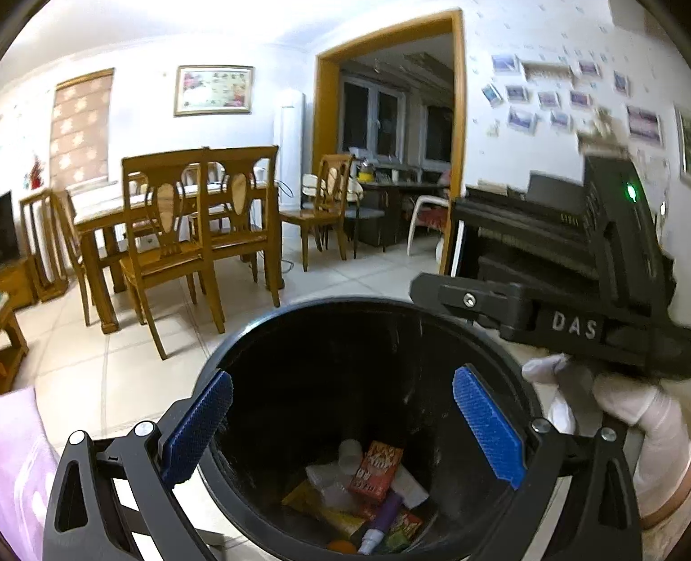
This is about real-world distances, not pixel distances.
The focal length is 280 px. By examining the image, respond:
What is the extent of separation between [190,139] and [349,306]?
338.7 centimetres

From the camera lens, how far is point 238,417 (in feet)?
0.765

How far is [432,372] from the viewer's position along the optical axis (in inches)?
11.89

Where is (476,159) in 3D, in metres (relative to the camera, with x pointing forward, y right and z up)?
(1.744, 0.966, 0.905)

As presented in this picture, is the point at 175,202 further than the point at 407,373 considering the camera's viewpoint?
Yes

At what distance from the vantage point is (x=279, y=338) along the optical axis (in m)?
0.280

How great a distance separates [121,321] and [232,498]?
6.695 ft

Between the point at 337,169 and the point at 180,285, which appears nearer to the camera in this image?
the point at 180,285

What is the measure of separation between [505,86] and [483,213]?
3.541 feet

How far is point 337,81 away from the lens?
3.070 metres

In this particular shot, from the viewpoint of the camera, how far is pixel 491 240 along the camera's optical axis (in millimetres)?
1569

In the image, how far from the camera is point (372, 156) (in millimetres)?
4022

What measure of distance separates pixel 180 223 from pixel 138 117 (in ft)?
7.795

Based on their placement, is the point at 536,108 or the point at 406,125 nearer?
the point at 536,108

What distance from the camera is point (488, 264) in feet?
4.253

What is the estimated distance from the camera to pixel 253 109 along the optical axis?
2.899m

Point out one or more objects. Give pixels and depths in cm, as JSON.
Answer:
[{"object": "dark piano", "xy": [528, 227], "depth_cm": 114.3}, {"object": "red box", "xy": [375, 471], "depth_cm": 32.4}, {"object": "purple tube", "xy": [385, 514], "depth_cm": 26.5}, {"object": "white cup", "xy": [349, 453], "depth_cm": 36.1}, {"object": "black round trash bin", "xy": [349, 303], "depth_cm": 30.6}]

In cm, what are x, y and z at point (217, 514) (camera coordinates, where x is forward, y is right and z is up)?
(55.8, -39.9, -72.0)
